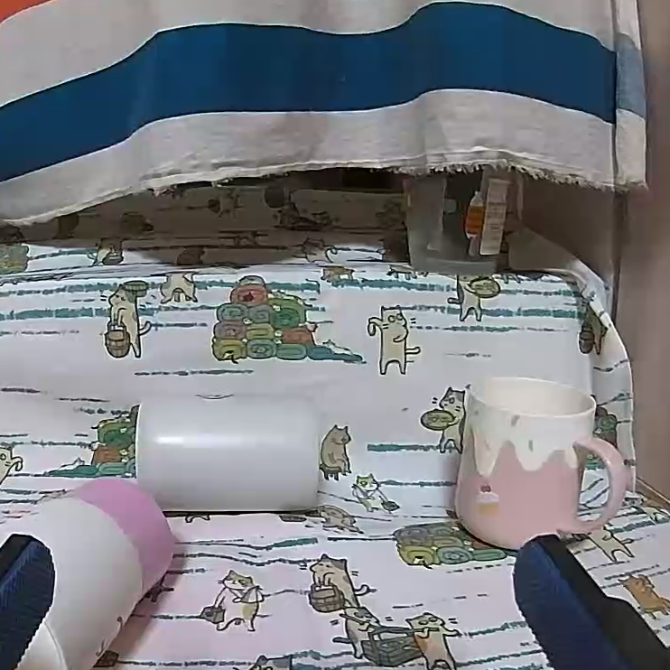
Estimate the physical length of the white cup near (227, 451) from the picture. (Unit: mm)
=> 111mm
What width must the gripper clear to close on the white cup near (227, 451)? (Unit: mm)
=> 72mm
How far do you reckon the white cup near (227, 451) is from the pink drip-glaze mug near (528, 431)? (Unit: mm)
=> 177mm
